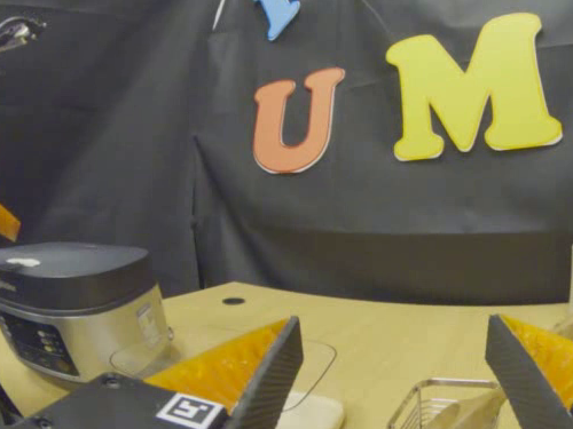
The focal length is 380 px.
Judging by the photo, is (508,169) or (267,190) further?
(267,190)

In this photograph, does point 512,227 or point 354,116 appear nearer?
point 512,227

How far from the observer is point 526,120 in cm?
54.8

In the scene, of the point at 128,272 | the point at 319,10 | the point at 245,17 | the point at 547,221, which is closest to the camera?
the point at 128,272

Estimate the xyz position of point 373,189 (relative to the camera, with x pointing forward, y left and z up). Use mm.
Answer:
(809, -189, 64)

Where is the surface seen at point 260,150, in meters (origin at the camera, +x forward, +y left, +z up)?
(1.103, 0.080, 0.213)

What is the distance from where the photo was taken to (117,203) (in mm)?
1132

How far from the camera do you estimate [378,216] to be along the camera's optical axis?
31.54 inches

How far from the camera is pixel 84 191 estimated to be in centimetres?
105.6

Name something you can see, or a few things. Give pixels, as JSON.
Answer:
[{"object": "rice cooker", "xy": [70, 306]}]

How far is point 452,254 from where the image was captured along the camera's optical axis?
2.250 feet

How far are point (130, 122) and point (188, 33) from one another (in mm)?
446

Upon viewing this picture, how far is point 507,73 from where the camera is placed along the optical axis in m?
0.563

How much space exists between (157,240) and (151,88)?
0.577 m

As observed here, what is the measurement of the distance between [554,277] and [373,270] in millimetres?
397

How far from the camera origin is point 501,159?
592 mm

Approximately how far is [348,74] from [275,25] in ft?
1.405

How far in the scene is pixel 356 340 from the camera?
1.995 ft
